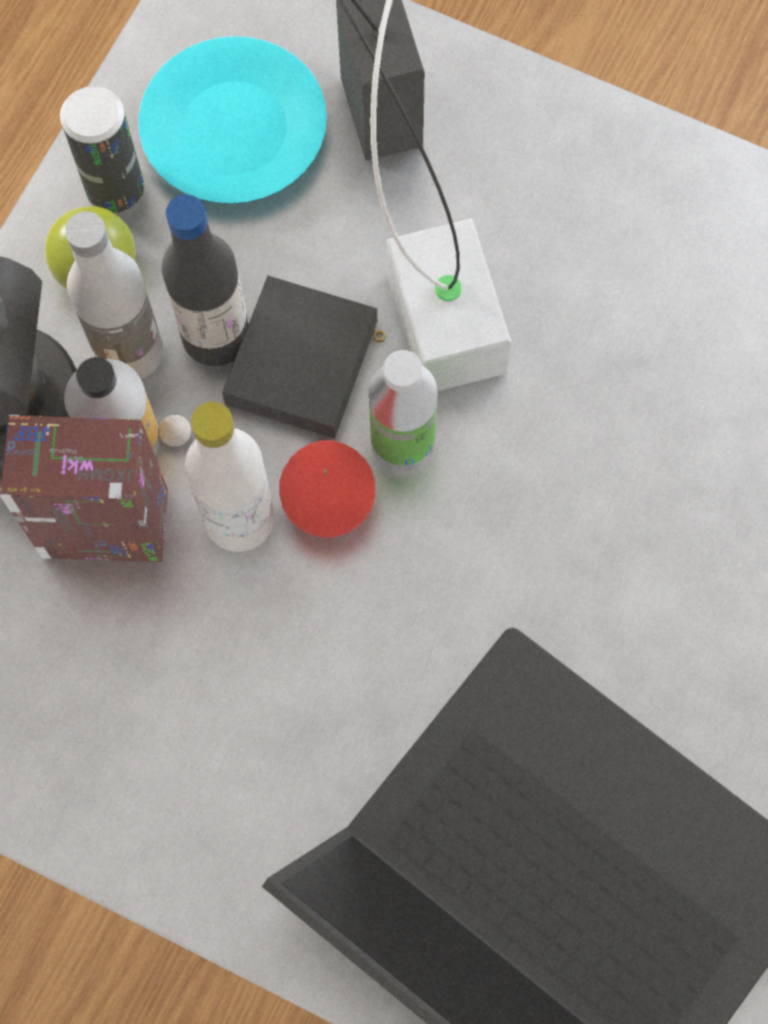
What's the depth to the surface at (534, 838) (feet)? I'd estimate 4.7 feet.
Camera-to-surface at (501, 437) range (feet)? The depth is 5.1 feet.
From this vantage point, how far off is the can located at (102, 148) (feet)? It's about 5.0 feet away.
